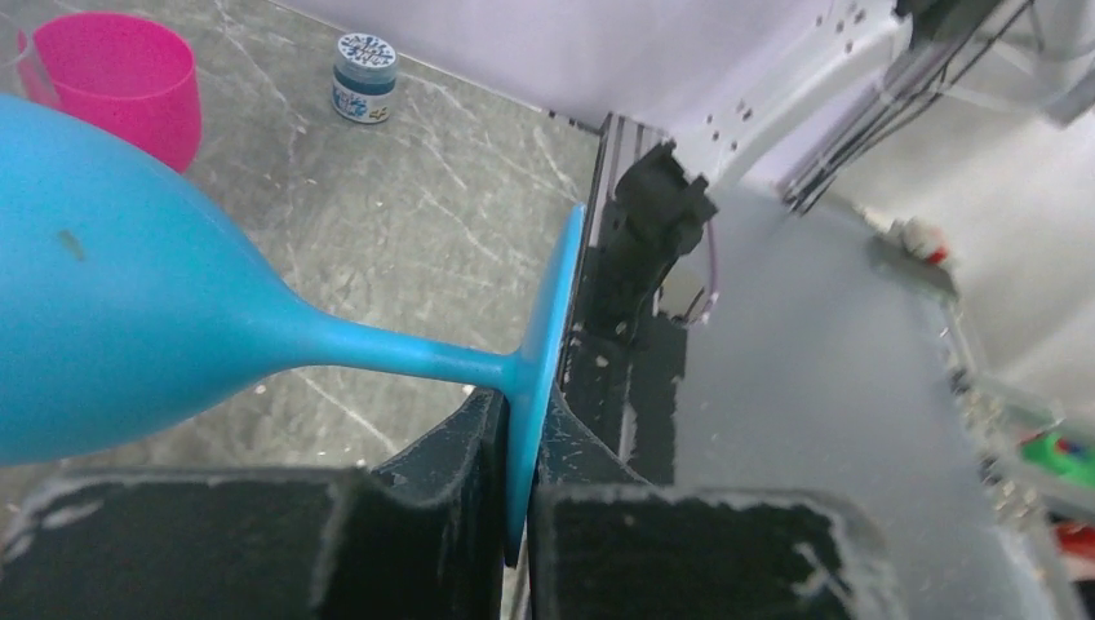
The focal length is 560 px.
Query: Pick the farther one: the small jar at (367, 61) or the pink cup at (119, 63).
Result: That would be the small jar.
